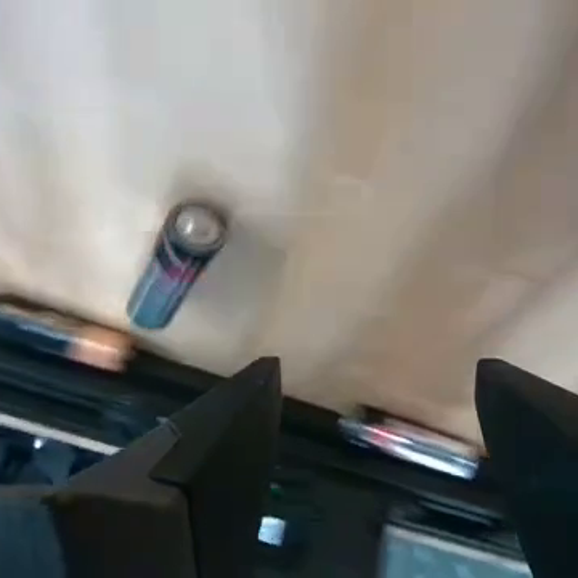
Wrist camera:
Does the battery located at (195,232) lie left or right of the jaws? left
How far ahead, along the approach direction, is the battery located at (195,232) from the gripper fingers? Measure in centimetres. 2.9
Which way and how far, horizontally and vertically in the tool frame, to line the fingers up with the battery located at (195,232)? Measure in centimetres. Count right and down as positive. -4.6, -2.6
